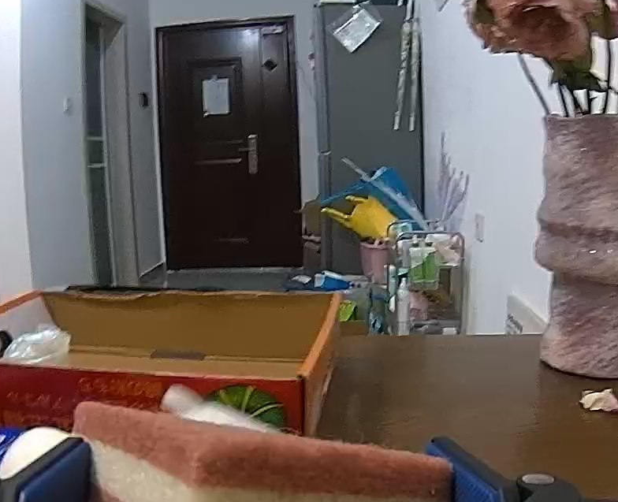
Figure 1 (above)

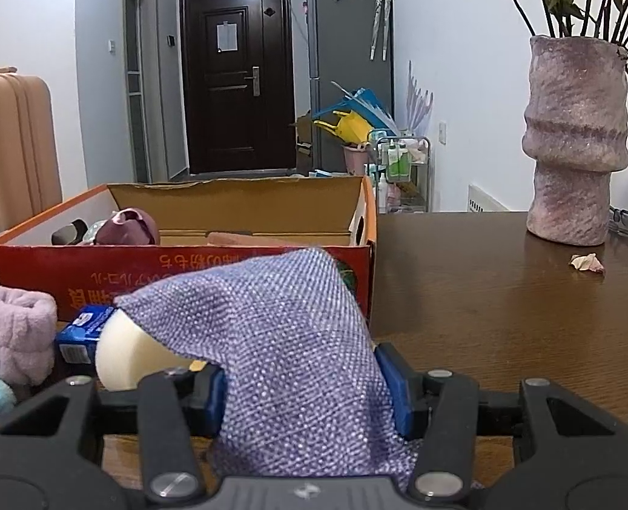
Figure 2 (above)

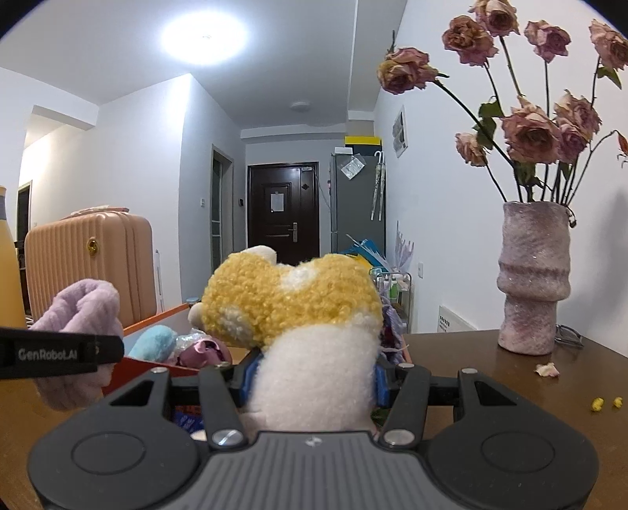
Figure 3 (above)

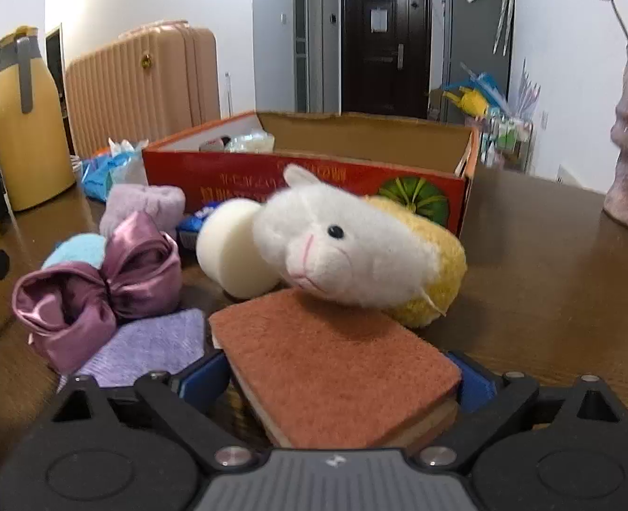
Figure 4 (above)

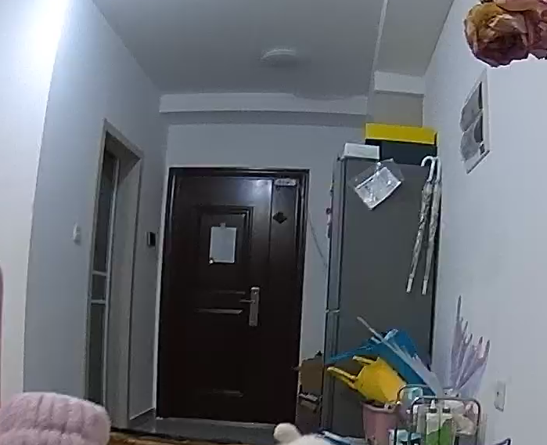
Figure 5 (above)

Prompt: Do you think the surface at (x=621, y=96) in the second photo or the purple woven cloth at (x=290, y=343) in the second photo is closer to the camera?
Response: the purple woven cloth at (x=290, y=343) in the second photo

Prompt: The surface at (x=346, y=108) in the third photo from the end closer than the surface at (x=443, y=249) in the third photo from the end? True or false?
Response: false

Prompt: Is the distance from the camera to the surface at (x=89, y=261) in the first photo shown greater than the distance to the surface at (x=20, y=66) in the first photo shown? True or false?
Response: true

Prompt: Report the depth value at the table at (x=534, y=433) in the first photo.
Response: roughly 40 cm

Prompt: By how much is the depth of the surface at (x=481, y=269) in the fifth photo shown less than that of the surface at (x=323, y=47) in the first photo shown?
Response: 90 cm

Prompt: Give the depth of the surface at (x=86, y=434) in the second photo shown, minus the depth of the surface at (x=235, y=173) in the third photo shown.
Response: -401 cm

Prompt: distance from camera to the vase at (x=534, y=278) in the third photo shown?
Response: roughly 34 cm

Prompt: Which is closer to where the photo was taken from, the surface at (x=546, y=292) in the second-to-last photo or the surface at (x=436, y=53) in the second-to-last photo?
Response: the surface at (x=546, y=292) in the second-to-last photo

